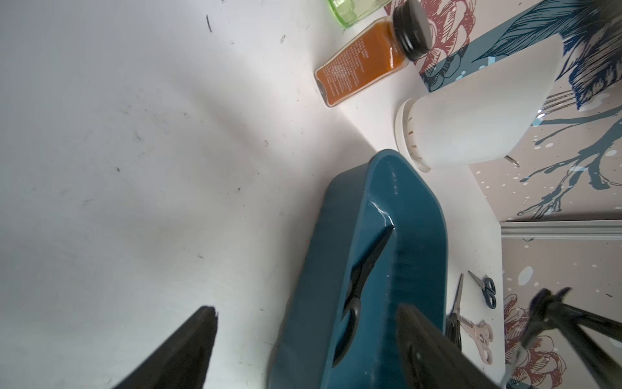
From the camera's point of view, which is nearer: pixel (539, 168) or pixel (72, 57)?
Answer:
Pixel (72, 57)
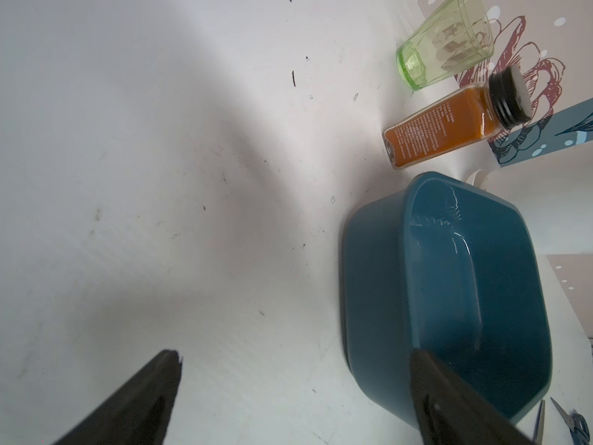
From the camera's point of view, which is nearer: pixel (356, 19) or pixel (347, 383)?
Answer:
Pixel (347, 383)
